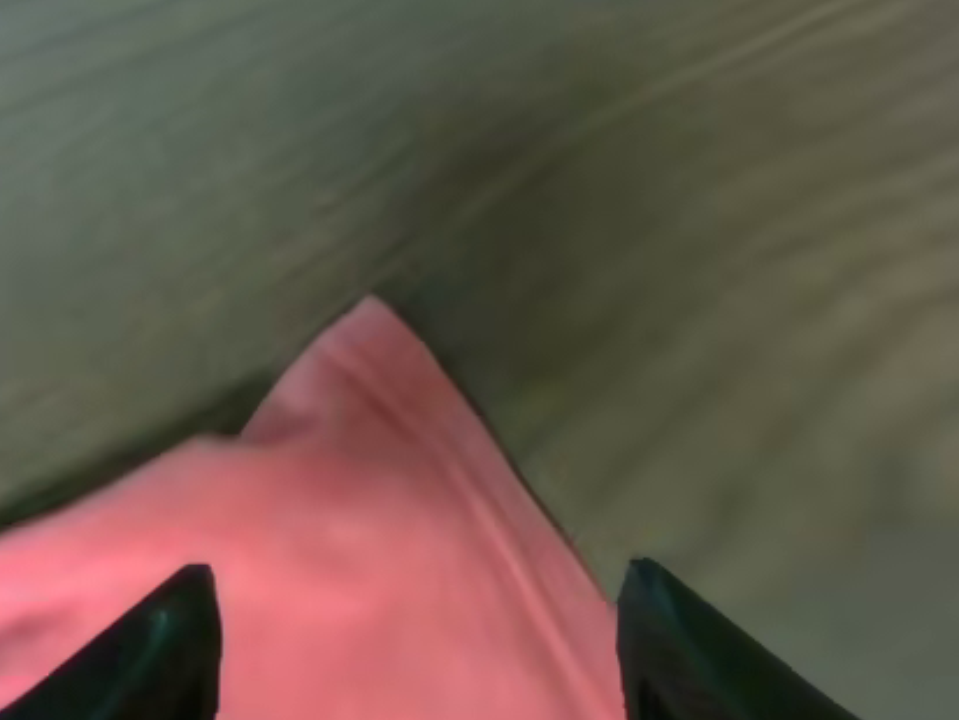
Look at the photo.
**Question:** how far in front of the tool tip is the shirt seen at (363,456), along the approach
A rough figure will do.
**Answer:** 0.08 metres

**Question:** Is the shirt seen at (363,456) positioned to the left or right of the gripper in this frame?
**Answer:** Left

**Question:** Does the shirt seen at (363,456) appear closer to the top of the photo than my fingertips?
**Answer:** Yes

